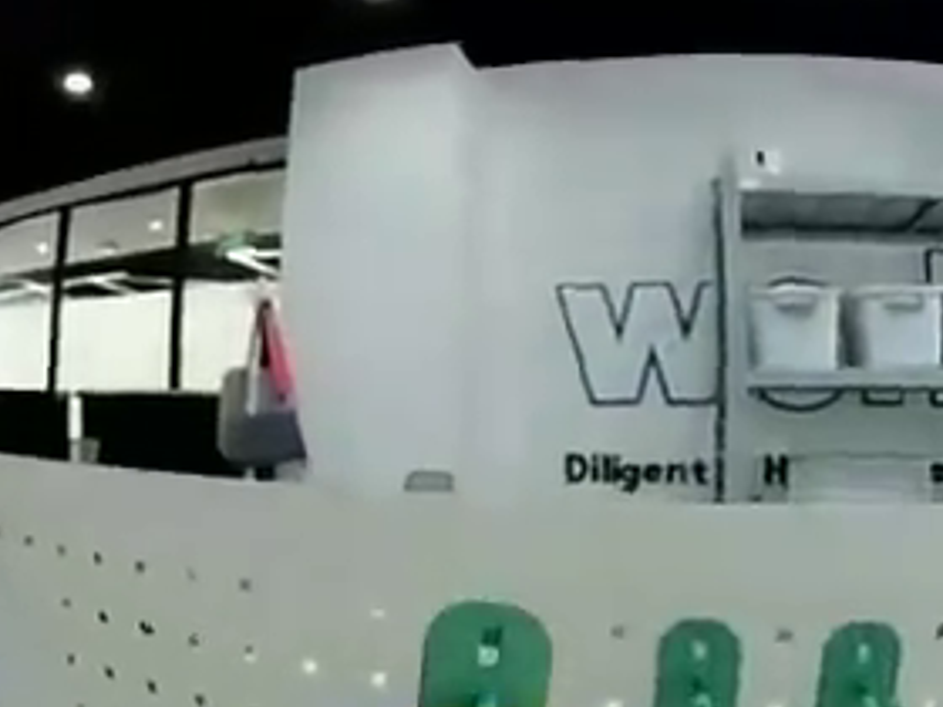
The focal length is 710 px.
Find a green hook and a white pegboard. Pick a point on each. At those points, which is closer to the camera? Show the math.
Green hook: pixel (486, 675), depth ≈ 12.6 cm
White pegboard: pixel (203, 641), depth ≈ 24.2 cm
Comparison: 12.6 < 24.2
Answer: green hook
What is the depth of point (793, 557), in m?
0.19
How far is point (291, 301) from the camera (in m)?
2.71
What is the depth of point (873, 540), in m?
0.18
